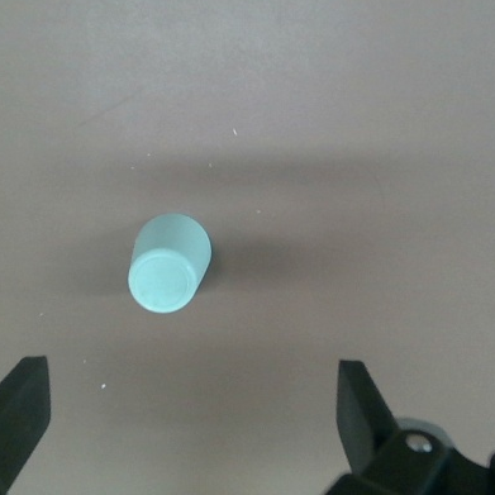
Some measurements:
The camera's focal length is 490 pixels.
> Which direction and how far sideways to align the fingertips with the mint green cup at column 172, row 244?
Left 36 millimetres
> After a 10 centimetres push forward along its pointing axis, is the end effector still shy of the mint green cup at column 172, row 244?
Yes
